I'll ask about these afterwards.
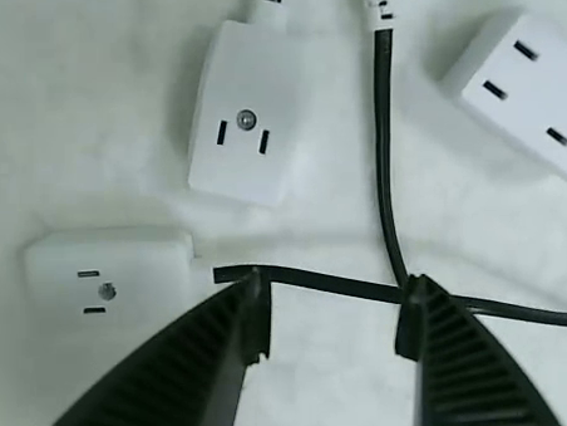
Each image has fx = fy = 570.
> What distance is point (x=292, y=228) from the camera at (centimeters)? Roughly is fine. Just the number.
19
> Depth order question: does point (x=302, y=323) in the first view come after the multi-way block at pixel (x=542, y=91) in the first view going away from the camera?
yes
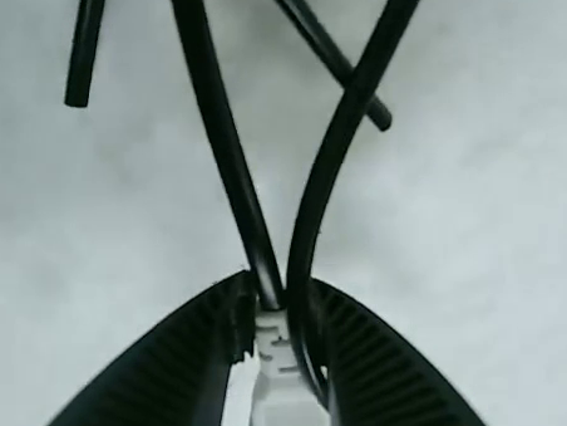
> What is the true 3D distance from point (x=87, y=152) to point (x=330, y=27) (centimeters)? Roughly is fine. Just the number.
7
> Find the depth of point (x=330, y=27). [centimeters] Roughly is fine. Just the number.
12
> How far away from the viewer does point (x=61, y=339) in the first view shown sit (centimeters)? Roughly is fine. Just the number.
21
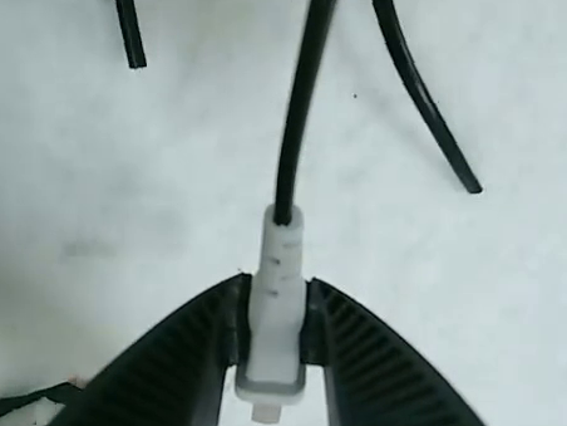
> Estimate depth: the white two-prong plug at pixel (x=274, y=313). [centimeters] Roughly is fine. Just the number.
12
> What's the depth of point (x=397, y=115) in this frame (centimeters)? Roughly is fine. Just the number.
18
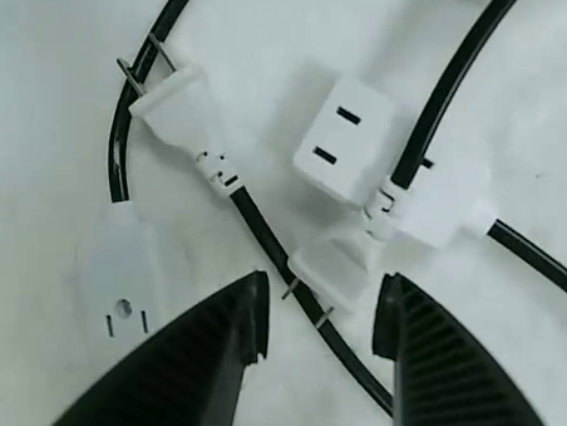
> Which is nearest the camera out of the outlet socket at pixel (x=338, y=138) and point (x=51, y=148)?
outlet socket at pixel (x=338, y=138)
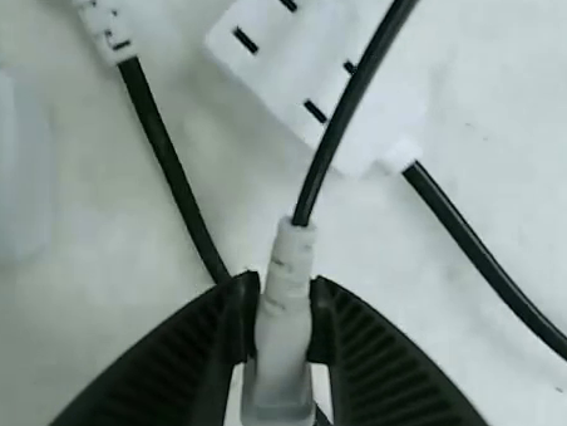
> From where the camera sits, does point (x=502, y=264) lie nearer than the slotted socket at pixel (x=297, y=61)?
no
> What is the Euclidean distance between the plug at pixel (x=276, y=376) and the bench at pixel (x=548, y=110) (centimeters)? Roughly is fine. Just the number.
9
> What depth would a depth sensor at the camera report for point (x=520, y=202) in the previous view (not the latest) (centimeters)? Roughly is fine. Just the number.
16
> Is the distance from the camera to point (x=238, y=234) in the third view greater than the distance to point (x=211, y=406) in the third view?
yes
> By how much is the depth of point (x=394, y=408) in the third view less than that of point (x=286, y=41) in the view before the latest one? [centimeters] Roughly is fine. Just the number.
8
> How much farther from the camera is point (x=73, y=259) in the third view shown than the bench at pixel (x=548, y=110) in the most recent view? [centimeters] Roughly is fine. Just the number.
6
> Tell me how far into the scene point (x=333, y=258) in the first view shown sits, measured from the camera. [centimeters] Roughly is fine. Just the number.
19
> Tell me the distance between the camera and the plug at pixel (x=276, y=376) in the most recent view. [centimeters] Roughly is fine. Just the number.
12
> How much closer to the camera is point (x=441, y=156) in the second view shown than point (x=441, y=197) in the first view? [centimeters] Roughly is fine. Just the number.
4
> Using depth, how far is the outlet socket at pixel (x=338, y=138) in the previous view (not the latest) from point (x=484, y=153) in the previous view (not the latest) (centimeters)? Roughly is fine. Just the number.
4
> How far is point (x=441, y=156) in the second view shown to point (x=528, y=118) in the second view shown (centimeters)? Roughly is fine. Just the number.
2
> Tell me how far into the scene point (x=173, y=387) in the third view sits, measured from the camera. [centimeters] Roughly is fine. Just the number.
10
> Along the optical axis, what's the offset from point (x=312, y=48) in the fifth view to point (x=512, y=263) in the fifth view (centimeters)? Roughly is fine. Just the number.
3
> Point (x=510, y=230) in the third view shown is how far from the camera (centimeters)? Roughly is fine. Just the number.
19
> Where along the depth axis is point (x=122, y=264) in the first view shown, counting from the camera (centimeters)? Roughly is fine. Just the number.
17
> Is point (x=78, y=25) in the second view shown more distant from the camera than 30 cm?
no
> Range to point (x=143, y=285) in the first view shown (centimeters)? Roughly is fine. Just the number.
17
